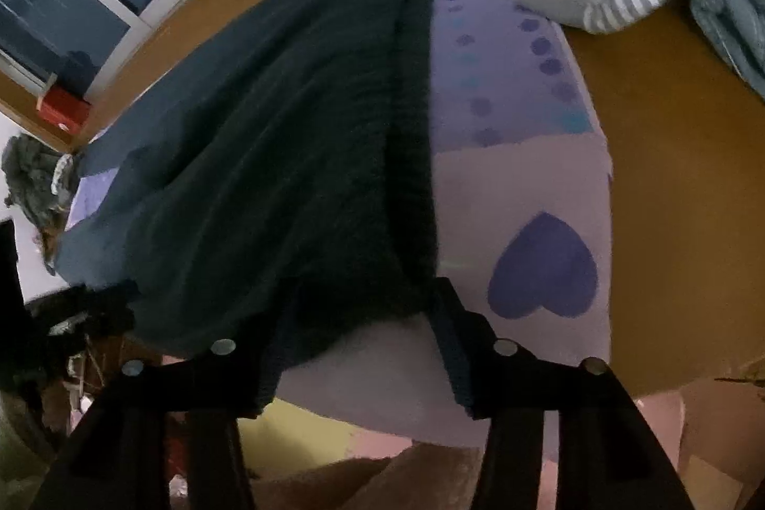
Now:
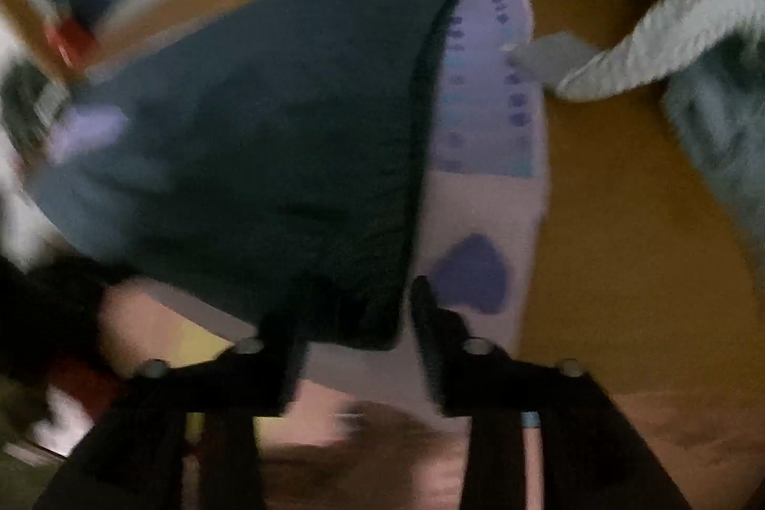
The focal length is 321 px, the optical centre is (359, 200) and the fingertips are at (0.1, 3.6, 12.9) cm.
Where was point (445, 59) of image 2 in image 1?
[445, 21]
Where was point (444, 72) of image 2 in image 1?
[448, 34]
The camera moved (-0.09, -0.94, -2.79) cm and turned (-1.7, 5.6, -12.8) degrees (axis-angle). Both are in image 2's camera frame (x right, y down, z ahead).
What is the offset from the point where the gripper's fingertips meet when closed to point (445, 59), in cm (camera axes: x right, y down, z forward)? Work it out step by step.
In image 1: (445, 21)
Lens distortion: too large to triangulate
Depth ≈ 21.8 cm
Right of the camera ≈ 6.5 cm
Down from the camera ≈ -10.6 cm
Offset = (right, down, depth) − fingertips = (6.5, -10.6, 21.8) − (0.1, 3.6, 12.9) = (6.4, -14.2, 8.9) cm
Between the fingers? no
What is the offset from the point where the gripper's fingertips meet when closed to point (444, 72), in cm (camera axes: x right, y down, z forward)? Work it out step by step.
In image 1: (448, 34)
Lens distortion: too large to triangulate
Depth ≈ 21.5 cm
Right of the camera ≈ 6.2 cm
Down from the camera ≈ -9.4 cm
Offset = (right, down, depth) − fingertips = (6.2, -9.4, 21.5) − (0.1, 3.6, 12.9) = (6.1, -13.0, 8.6) cm
Between the fingers? no
